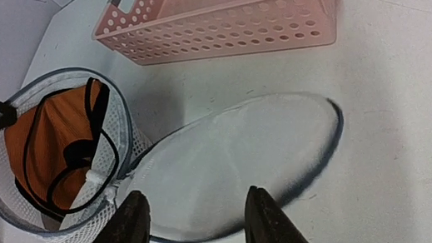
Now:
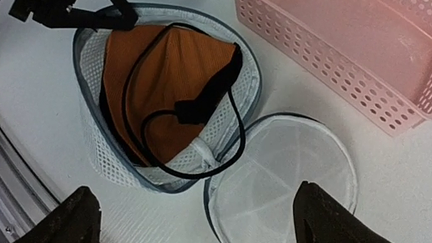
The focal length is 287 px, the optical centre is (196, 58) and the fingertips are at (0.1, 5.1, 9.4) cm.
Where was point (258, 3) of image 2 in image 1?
[132, 36]
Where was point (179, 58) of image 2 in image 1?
[62, 120]
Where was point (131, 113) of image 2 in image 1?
[41, 184]
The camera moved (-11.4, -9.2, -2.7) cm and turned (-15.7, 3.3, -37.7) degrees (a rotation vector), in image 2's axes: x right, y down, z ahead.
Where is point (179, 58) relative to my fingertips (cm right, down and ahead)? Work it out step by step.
Same point in image 1: (62, 120)
Lens distortion: too large to triangulate
Depth ≈ 25.8 cm
Right of the camera = (x - centre x) · depth / focal length = (179 - 196) · 25.8 / 287 = -1.5 cm
Down from the camera = (y - centre y) · depth / focal length = (58 - 58) · 25.8 / 287 = 0.0 cm
From the fingertips = (right, down, depth) - fingertips = (-1.5, 0.0, 25.8) - (0.1, 5.1, 9.4) = (-1.6, -5.1, 16.4) cm
Between the fingers? no
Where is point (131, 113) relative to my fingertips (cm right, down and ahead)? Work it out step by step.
Same point in image 1: (41, 184)
Lens distortion: too large to triangulate
Depth ≈ 23.4 cm
Right of the camera ≈ -5.4 cm
Down from the camera ≈ 4.6 cm
From the fingertips = (right, down, depth) - fingertips = (-5.4, 4.6, 23.4) - (0.1, 5.1, 9.4) = (-5.5, -0.5, 14.0) cm
Between the fingers? no
